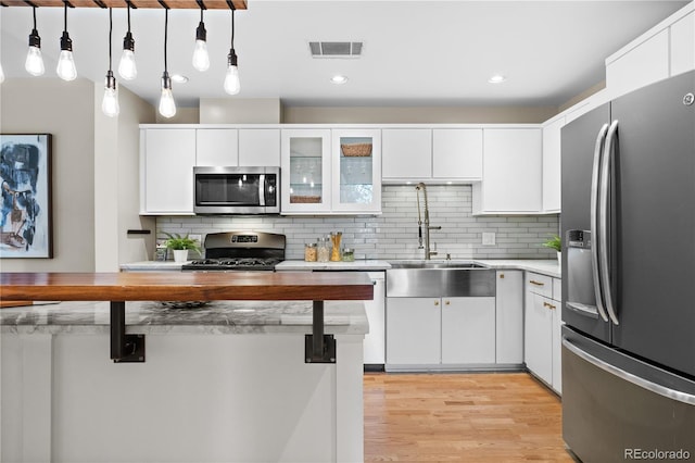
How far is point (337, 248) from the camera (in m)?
4.129
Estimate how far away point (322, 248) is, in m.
4.094
